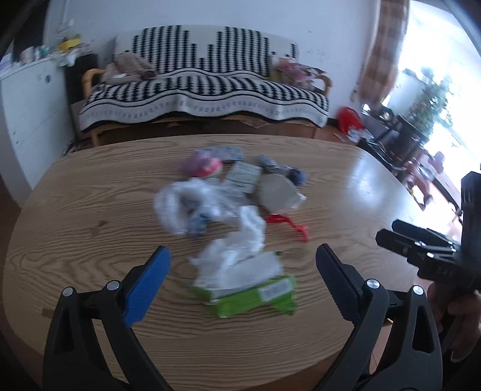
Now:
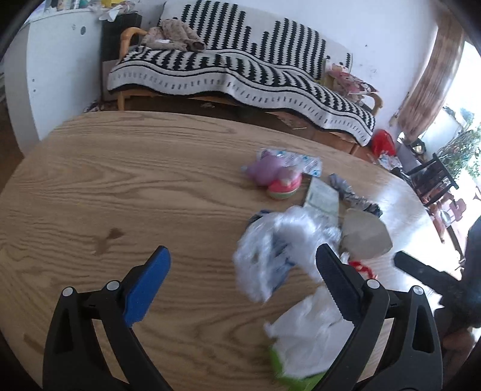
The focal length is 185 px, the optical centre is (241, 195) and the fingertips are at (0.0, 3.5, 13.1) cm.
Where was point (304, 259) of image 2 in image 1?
[211, 211]
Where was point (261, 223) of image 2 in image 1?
[167, 188]
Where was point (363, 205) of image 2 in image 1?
[283, 172]
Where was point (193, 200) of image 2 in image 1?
[149, 194]
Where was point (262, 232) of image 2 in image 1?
[166, 194]
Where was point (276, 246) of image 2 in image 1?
[186, 204]
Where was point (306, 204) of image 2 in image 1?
[226, 180]
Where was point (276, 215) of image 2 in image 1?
[177, 183]
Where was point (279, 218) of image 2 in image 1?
[177, 184]
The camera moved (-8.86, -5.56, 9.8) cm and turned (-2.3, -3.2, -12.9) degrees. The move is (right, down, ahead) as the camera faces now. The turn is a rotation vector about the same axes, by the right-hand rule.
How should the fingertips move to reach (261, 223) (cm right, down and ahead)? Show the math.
In image 1: (167, 188)
Lens distortion: too large to triangulate
Estimated depth ≈ 12.6 cm
Right of the camera = (x − centre x) × depth ÷ focal length = (261 − 241) × 12.6 ÷ 185 = 1.4 cm
Down from the camera = (y − centre y) × depth ÷ focal length = (223 − 195) × 12.6 ÷ 185 = 1.9 cm
From the fingertips = (right, down, depth) − fingertips = (1.4, 1.9, 12.6) − (0.0, 3.5, 13.1) = (1.4, -1.6, -0.5) cm
Would closing now pinch that exact spot? maybe
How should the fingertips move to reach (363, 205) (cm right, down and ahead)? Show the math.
In image 1: (283, 172)
Lens distortion: too large to triangulate
Estimated depth ≈ 26.4 cm
Right of the camera ≈ 20.7 cm
Down from the camera ≈ 1.7 cm
From the fingertips = (right, down, depth) − fingertips = (20.7, 1.7, 26.4) − (0.0, 3.5, 13.1) = (20.7, -1.8, 13.3) cm
Would closing now pinch that exact spot? no
